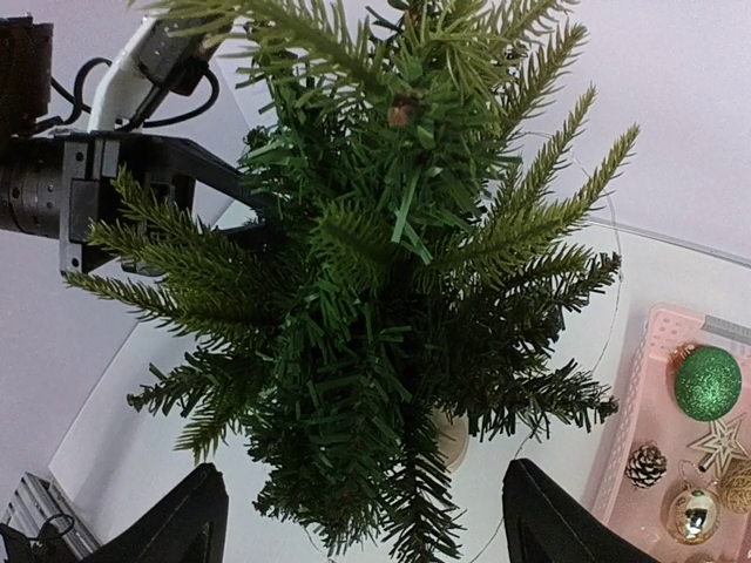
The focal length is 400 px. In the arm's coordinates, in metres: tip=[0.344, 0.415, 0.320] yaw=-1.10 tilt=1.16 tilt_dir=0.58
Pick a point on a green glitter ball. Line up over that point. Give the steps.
Green glitter ball: pixel (708, 380)
Going straight down, the gripper lands at: (446, 535)
Offset right in the picture ≈ 0.277 m
Offset up in the picture ≈ 0.084 m
Picture right, in the arm's axes = (cos(yaw), sin(yaw)) = (cos(-1.10), sin(-1.10)) = (0.454, -0.891)
Picture up, in the arm's axes = (-sin(yaw), cos(yaw)) = (0.891, 0.454)
Move = offset right * picture right + offset up * picture up = 0.277 * (0.454, -0.891) + 0.084 * (0.891, 0.454) = (0.201, -0.209) m
New position = tip + move = (0.344, 0.415) + (0.201, -0.209) = (0.545, 0.206) m
Length of the move = sqrt(0.201^2 + (-0.209)^2) = 0.290 m
Lined up to begin with (within 0.02 m)? 0.290 >= 0.02, so no
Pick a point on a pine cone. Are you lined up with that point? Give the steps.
Pine cone: pixel (648, 463)
Going straight down, the gripper lands at: (446, 535)
Offset right in the picture ≈ 0.199 m
Offset up in the picture ≈ 0.028 m
Picture right, in the arm's axes = (cos(yaw), sin(yaw)) = (cos(-1.10), sin(-1.10)) = (0.454, -0.891)
Picture up, in the arm's axes = (-sin(yaw), cos(yaw)) = (0.891, 0.454)
Move = offset right * picture right + offset up * picture up = 0.199 * (0.454, -0.891) + 0.028 * (0.891, 0.454) = (0.115, -0.165) m
New position = tip + move = (0.344, 0.415) + (0.115, -0.165) = (0.459, 0.250) m
Length of the move = sqrt(0.115^2 + (-0.165)^2) = 0.201 m
Lined up (within 0.02 m)? 0.201 >= 0.02, so no
